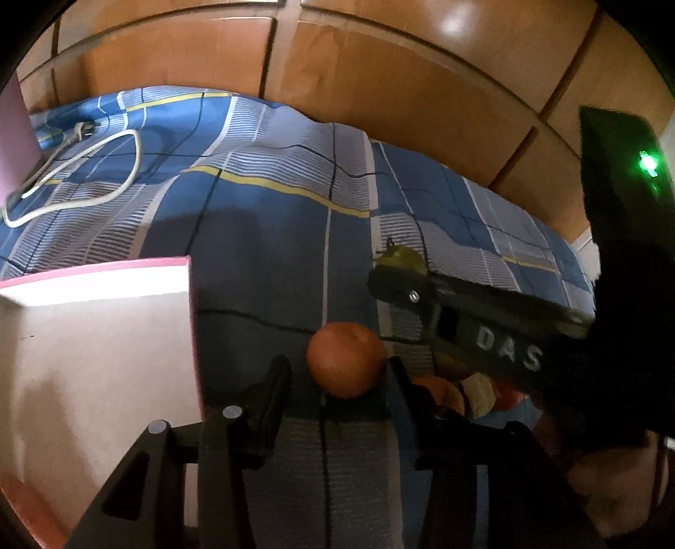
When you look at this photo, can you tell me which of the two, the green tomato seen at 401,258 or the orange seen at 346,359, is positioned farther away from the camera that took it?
the green tomato
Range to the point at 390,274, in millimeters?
The point at 390,274 sits about 132 millimeters away.
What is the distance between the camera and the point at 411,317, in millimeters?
That's 174 millimeters.
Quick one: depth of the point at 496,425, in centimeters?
Close to 14.5 centimeters.
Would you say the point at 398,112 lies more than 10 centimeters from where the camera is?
yes
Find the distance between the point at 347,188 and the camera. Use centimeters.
Looks like 21.8 centimeters.
